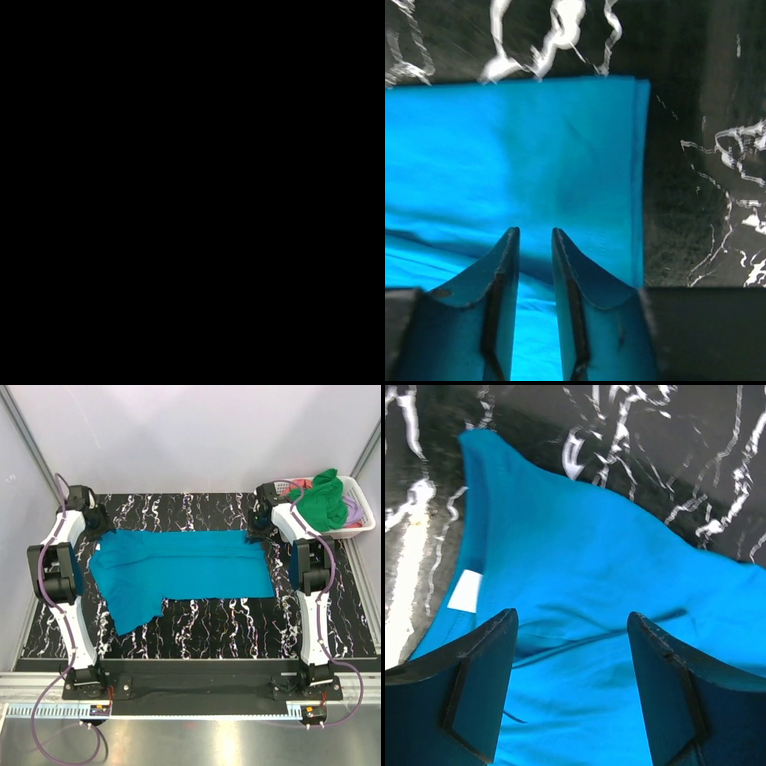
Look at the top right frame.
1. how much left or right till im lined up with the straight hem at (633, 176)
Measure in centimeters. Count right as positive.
+5
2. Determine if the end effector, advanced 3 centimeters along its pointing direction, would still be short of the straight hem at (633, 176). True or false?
false
